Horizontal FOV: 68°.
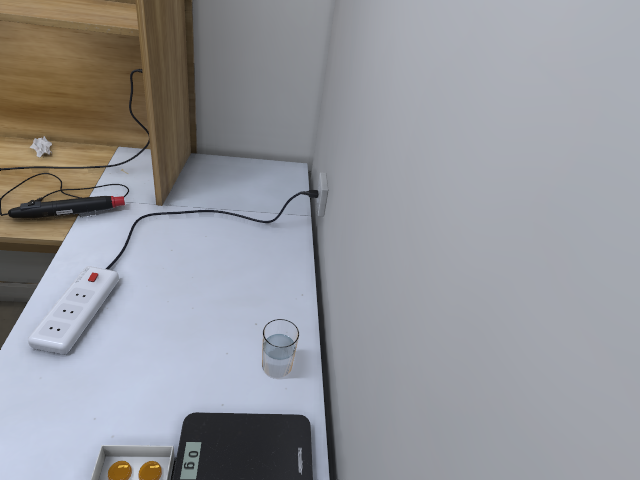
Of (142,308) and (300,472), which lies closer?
(300,472)

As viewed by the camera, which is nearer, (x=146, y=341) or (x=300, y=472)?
(x=300, y=472)

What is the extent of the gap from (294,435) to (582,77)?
72.7 centimetres

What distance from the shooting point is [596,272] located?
22.5cm

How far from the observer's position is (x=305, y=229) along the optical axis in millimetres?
1298

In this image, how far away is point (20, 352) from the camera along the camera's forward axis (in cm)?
88.5

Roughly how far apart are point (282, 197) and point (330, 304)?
1.599 ft

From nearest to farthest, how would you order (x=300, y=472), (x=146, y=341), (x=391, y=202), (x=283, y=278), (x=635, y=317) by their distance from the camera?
(x=635, y=317), (x=391, y=202), (x=300, y=472), (x=146, y=341), (x=283, y=278)

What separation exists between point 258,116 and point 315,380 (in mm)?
897

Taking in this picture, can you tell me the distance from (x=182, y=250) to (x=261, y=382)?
1.399 ft

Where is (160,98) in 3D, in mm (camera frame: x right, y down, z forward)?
(-393, -349, 1160)

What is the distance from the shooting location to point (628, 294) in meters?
0.20

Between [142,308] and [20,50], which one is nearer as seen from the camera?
[142,308]

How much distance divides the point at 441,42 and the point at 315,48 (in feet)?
3.27

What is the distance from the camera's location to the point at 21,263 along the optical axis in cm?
181.4

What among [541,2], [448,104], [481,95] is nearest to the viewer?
[541,2]

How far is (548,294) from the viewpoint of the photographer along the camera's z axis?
0.857 feet

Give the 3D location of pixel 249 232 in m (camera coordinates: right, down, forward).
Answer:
(-0.188, -0.020, 1.255)

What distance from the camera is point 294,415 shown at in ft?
2.75

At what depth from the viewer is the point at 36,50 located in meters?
1.31

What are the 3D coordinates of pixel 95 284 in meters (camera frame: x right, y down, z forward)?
(-0.477, 0.095, 1.001)

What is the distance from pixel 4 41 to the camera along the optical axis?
129.4 cm

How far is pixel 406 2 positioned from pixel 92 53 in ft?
3.53
